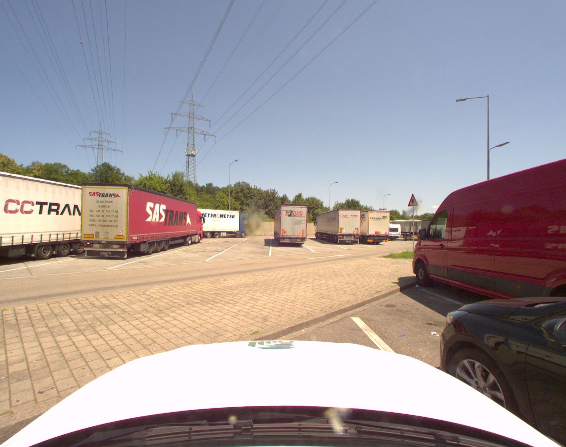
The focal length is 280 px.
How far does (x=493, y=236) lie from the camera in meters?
5.45

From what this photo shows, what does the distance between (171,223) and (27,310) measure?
1681cm

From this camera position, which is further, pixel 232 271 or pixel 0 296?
pixel 232 271

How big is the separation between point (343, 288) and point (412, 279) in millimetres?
2663

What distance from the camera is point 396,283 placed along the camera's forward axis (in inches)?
316

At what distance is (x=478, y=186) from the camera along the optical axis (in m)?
6.01

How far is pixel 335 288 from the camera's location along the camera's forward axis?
23.7 feet

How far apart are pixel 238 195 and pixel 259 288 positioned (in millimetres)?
49413

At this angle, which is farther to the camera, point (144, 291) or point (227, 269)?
point (227, 269)

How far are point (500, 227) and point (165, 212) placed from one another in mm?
18946

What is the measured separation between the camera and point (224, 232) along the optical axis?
4261cm

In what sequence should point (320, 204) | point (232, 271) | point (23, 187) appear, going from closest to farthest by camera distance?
1. point (232, 271)
2. point (23, 187)
3. point (320, 204)

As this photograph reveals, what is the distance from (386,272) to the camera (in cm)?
991

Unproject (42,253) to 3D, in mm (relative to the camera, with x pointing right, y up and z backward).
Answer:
(-12339, -1508, -13871)

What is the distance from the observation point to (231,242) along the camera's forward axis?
31.4 metres

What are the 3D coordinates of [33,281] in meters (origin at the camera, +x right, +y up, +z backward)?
(-8.05, -1.84, -8.66)

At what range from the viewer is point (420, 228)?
26.2 ft

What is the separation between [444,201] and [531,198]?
266 centimetres

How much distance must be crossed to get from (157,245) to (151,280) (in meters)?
10.7

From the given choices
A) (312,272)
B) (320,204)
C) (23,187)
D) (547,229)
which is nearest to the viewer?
(547,229)

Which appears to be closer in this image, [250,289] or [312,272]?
[250,289]

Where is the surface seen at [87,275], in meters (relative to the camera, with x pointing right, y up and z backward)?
(-7.11, -1.87, -9.90)

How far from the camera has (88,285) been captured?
7795mm
